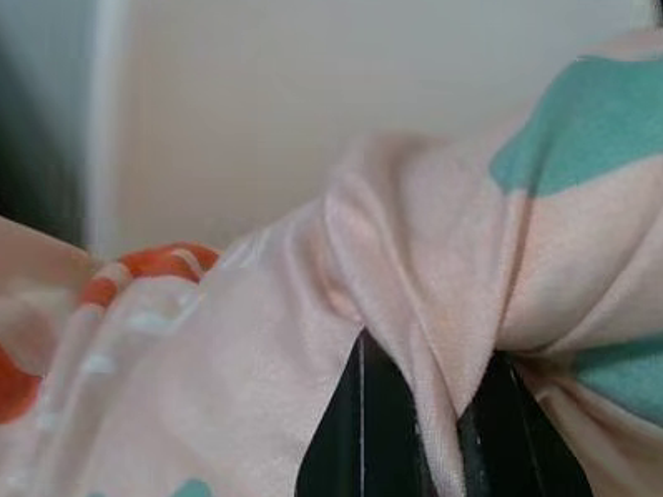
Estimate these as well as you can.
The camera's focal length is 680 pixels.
Prompt: Order point (575,97) and point (135,456) by distance to the camera: which is closest?
Response: point (575,97)

Prompt: Report the depth value at point (479,328). No need to be exact.
Response: roughly 83 millimetres

Prompt: between point (0,394) and the pillow seen at (628,245) which is further from camera
Response: point (0,394)

Prompt: What's the distance to point (263,466) from the camera position? No need to be exact.
Response: roughly 108 millimetres

